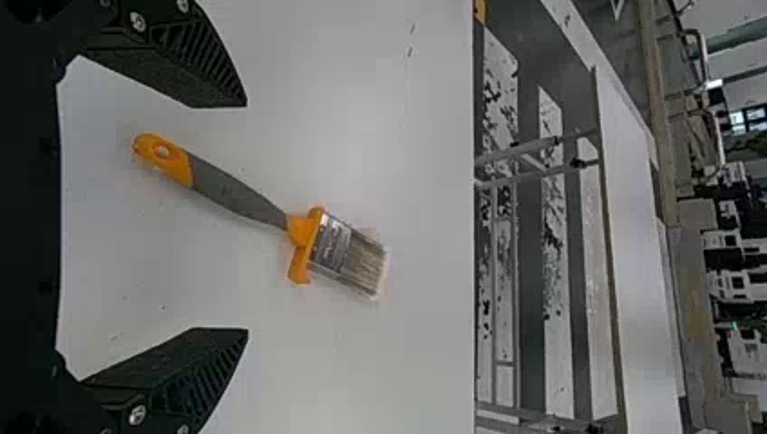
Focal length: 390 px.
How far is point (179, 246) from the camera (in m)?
0.267
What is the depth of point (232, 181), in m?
0.284
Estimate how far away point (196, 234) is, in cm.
27.6
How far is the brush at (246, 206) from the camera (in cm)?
31.3
